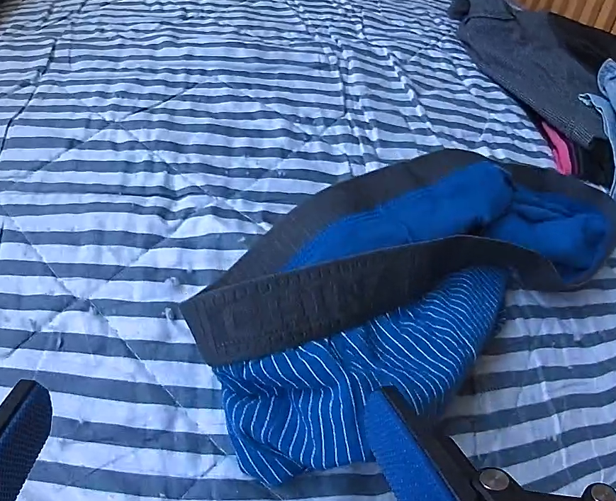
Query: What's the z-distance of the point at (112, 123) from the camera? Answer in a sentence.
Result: The distance between the camera and the point at (112, 123) comes out to 29.6 centimeters.
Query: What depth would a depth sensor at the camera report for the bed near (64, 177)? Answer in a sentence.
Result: The camera sees the bed near (64, 177) at a depth of 25.7 centimeters.
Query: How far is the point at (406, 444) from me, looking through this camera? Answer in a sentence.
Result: Looking through the camera, the point at (406, 444) is about 9.3 centimeters away.
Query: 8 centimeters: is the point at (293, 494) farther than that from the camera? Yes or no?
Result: Yes.
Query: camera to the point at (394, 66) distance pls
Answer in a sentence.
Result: Seen from the camera, the point at (394, 66) lies at a depth of 43.1 centimeters.
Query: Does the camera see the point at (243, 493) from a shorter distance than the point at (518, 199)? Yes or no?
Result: Yes.
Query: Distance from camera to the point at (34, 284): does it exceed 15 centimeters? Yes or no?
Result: Yes.
